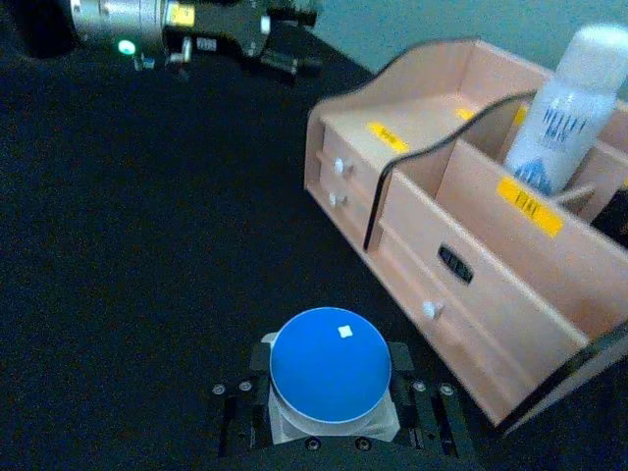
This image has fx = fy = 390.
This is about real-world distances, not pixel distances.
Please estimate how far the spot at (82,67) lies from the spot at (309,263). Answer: It's about 0.515 m.
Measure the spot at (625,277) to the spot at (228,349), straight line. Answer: roughly 0.244 m
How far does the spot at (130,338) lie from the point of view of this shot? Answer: That's 0.268 m.
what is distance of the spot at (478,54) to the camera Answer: Close to 0.382 m.
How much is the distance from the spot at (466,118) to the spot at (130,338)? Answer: Close to 0.350 m.
